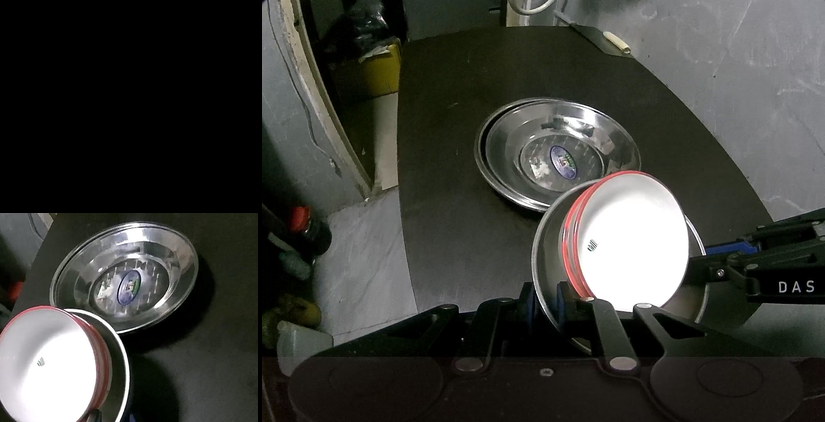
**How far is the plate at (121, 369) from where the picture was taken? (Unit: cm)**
15.2 centimeters

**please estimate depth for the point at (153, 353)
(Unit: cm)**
24.5 centimeters

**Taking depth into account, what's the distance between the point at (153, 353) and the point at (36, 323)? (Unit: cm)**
11.9 centimeters

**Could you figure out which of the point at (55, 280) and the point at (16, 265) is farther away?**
the point at (16, 265)

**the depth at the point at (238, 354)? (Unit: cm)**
22.0 centimeters

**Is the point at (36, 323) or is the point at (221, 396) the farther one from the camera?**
the point at (221, 396)

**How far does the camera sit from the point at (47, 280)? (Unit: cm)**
35.6 centimeters

